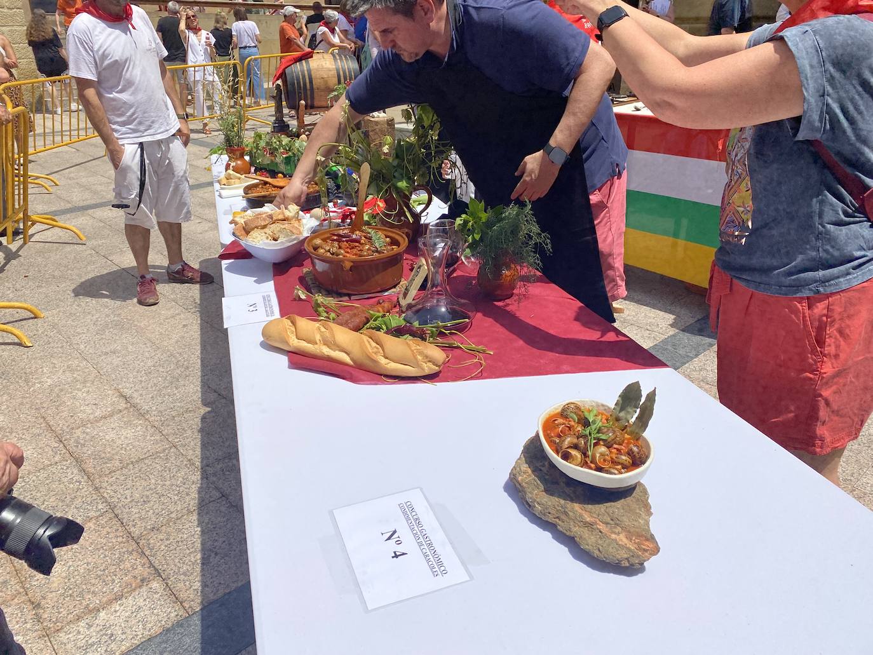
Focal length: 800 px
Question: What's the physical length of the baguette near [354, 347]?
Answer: 0.36 m

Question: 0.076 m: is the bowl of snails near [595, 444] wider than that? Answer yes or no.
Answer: Yes

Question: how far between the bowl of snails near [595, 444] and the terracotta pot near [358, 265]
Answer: 0.83 m

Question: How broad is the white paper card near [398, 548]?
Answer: 0.16 m

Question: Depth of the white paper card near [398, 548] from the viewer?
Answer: 1.17 m

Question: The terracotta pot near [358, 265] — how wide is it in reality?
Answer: 0.21 m

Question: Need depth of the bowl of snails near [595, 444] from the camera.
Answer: 1.22 m

